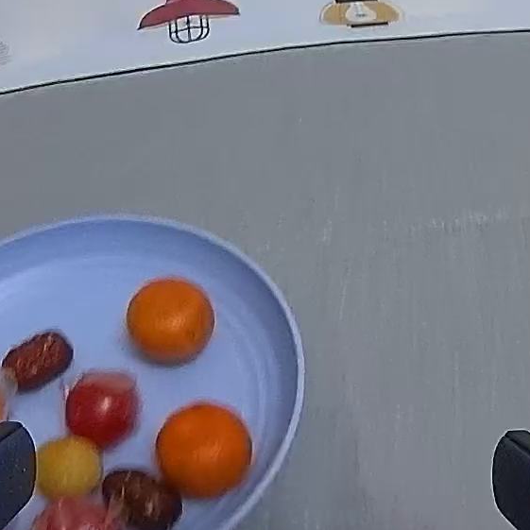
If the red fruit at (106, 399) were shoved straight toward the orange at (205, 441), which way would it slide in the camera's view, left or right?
right

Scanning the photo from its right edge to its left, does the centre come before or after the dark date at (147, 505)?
before

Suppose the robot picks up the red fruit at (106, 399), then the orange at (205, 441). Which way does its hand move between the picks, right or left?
right

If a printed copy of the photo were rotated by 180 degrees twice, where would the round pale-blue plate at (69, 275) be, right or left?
left

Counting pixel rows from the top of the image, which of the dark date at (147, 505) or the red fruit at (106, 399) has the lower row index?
the red fruit

